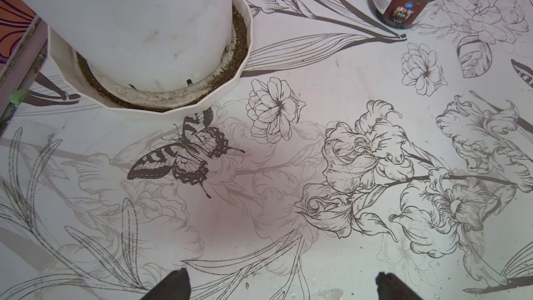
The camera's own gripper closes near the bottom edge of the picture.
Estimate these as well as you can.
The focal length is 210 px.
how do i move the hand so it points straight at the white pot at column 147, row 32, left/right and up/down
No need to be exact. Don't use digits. left three inches, up four inches
